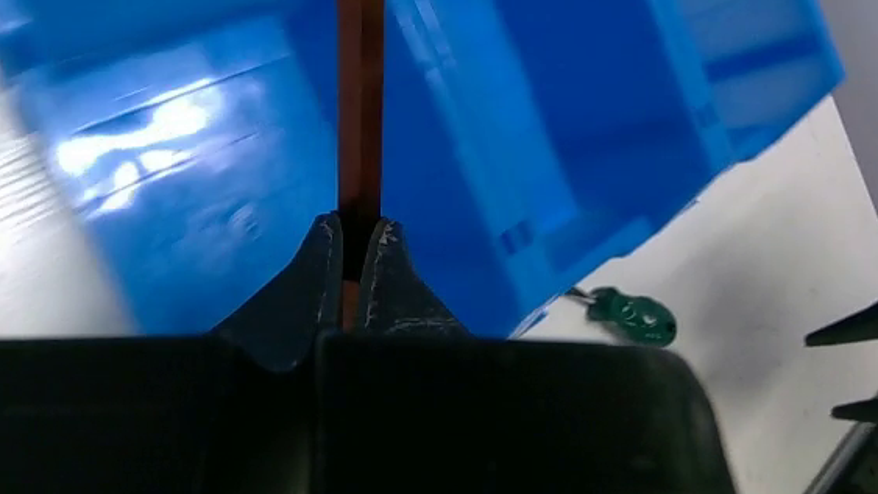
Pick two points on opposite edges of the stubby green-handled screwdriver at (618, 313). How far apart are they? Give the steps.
True size ≈ 6.5 cm
Edge pixels: (584, 305), (676, 329)
Size in pixels = √((676 − 584)² + (329 − 305)²) = 95 px
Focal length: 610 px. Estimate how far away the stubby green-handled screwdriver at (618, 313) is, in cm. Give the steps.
Distance = focal length × true size ÷ size in pixels = 610 × 6.5 ÷ 95 = 41.7 cm
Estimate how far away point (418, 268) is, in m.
0.326
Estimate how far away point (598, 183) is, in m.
0.405
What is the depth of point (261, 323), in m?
0.083
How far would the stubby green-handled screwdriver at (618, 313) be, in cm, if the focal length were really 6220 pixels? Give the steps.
Distance = focal length × true size ÷ size in pixels = 6220 × 6.5 ÷ 95 = 425.6 cm
